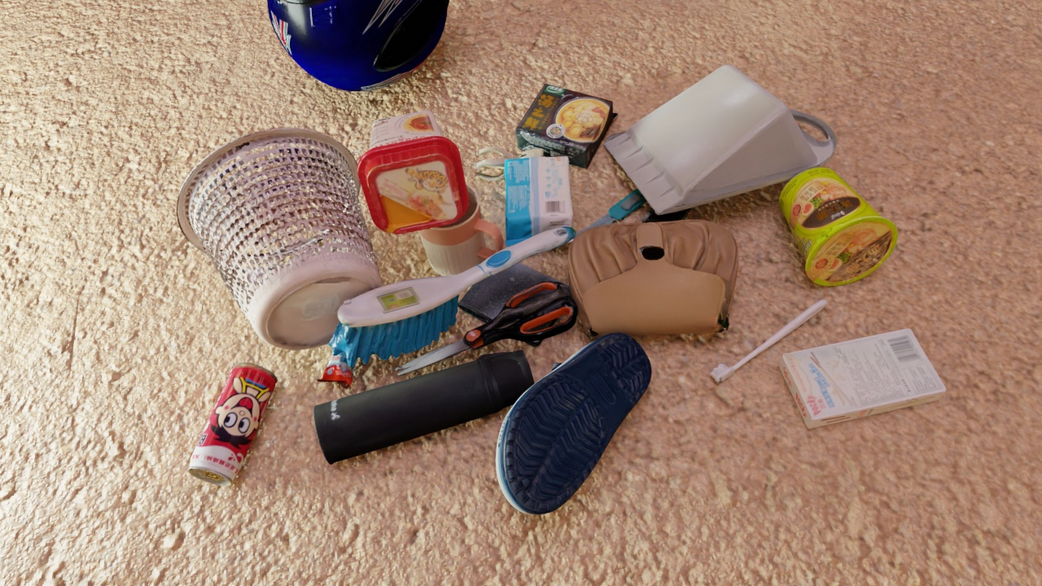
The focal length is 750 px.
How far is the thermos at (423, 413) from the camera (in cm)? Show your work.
Edges: (317, 436), (532, 372)
Actual size across the view: about 25.6 cm
Apparent size = sqrt((532 - 317)^2 + (436 - 372)^2) = 224 px
Depth = focal length * actual size / apparent size = 750 * 25.6 / 224 = 85.7 cm
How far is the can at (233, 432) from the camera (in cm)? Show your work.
Edges: (260, 366), (207, 481)
Actual size across the view: about 14.5 cm
Apparent size = sqrt((260 - 207)^2 + (481 - 366)^2) = 127 px
Depth = focal length * actual size / apparent size = 750 * 14.5 / 127 = 85.6 cm
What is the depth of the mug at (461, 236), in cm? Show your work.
Edges: (431, 267), (496, 225)
Actual size across the view: about 9.9 cm
Apparent size = sqrt((496 - 431)^2 + (267 - 225)^2) = 77 px
Depth = focal length * actual size / apparent size = 750 * 9.9 / 77 = 96.4 cm
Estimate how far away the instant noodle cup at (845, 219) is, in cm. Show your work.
Edges: (782, 189), (874, 269)
Actual size across the view: about 15.2 cm
Apparent size = sqrt((874 - 782)^2 + (269 - 189)^2) = 122 px
Depth = focal length * actual size / apparent size = 750 * 15.2 / 122 = 93.4 cm
